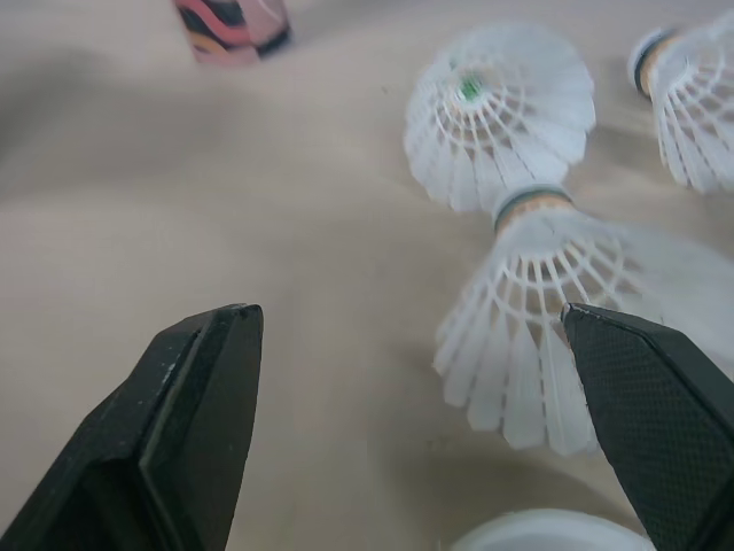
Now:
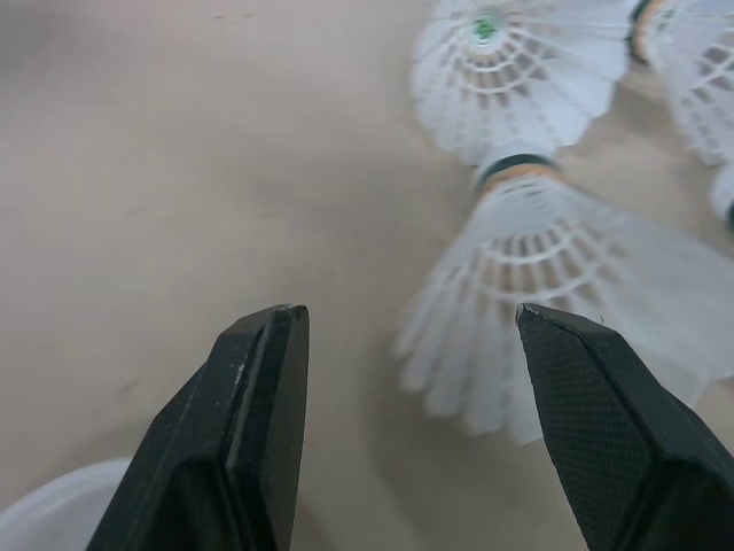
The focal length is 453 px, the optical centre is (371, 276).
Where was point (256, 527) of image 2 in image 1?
on the gripper
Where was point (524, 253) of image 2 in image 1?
moved
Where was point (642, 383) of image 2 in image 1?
on the gripper
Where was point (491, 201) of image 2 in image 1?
moved
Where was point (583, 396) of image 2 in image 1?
on the gripper
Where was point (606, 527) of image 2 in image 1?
on the gripper
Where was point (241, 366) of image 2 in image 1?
on the gripper
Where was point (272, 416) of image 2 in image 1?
on the gripper
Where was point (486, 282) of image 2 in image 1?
moved
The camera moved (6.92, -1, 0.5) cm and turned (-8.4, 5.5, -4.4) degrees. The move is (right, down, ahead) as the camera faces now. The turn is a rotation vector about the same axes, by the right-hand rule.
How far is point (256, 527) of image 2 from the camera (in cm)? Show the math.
Match in image 1: it moves with the camera, so can't triangulate
Depth ≈ 6.2 cm
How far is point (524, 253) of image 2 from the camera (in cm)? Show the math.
Match in image 1: it moved, so can't triangulate
Depth ≈ 12.9 cm
